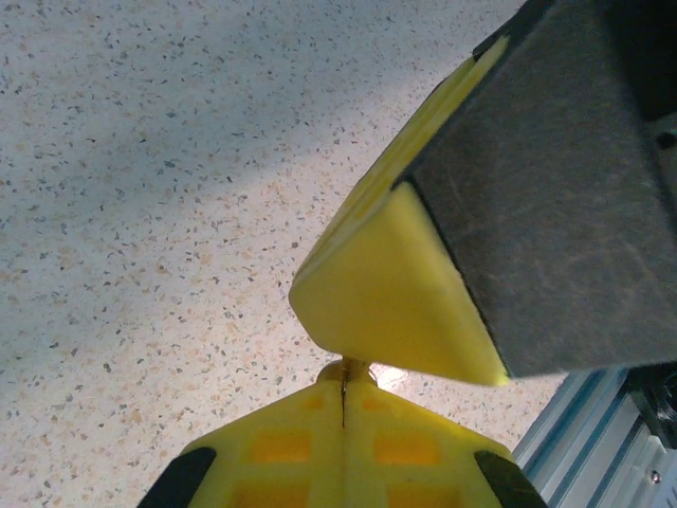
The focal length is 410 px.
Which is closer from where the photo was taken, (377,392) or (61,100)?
(377,392)

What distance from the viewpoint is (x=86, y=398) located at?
0.168m

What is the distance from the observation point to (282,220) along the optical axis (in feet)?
0.731

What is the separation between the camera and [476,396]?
26.2cm

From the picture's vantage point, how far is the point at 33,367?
0.162 metres

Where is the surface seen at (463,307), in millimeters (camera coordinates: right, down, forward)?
(18, 8, 60)

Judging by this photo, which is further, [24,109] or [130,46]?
[130,46]

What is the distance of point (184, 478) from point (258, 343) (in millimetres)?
150

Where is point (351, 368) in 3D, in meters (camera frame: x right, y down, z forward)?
(0.003, 0.026, 0.092)

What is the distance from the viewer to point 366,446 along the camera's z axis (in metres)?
0.065

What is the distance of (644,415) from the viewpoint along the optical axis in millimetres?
336

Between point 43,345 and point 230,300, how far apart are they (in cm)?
7.7

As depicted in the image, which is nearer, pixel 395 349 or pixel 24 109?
pixel 395 349

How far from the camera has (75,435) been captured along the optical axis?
0.165 meters

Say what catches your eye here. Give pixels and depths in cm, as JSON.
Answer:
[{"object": "key", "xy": [349, 369], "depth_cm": 9.1}]

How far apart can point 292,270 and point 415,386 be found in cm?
10.1

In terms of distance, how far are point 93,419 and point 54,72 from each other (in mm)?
154

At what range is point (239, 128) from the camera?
0.221 meters
